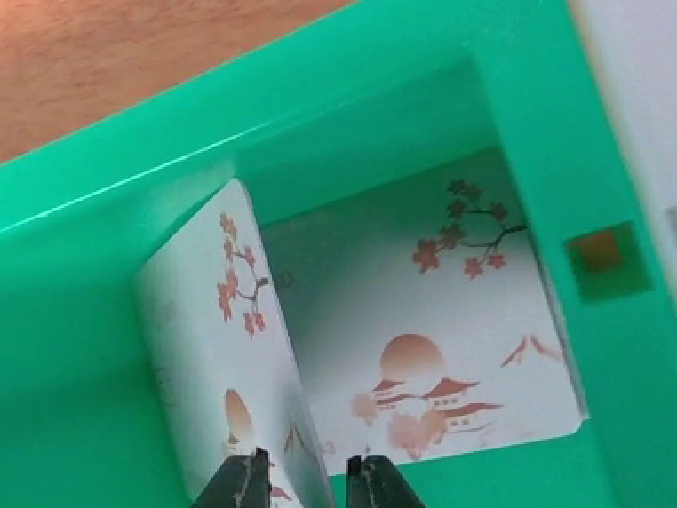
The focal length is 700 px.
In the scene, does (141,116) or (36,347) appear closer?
(141,116)

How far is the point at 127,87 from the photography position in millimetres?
182

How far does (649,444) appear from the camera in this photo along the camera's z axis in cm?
6.7

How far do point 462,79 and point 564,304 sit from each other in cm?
2.7

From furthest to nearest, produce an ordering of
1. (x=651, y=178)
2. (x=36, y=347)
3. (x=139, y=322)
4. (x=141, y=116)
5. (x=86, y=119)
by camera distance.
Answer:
(x=86, y=119)
(x=139, y=322)
(x=36, y=347)
(x=141, y=116)
(x=651, y=178)

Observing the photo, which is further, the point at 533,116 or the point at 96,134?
the point at 96,134

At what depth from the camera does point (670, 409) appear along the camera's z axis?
66 millimetres

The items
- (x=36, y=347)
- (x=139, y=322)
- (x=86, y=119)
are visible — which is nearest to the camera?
(x=36, y=347)

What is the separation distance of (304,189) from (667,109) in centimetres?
6.7

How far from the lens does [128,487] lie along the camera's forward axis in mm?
151

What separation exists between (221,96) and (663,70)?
4.7 cm

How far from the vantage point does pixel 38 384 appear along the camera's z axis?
0.135m

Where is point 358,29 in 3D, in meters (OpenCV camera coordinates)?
(0.002, -0.025, 0.076)

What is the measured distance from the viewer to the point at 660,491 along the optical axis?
0.067 m

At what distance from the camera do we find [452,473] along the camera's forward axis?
0.152m

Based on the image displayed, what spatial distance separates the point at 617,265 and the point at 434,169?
7.4 centimetres

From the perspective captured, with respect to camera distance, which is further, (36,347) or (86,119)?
(86,119)

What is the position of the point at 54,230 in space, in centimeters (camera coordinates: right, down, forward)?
(-4.1, -0.3, 9.9)

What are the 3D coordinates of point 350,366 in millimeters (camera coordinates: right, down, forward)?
(2, 23, 146)

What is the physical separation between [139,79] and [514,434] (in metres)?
0.126

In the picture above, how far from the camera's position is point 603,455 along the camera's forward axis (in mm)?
68

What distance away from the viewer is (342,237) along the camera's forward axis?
0.146 metres
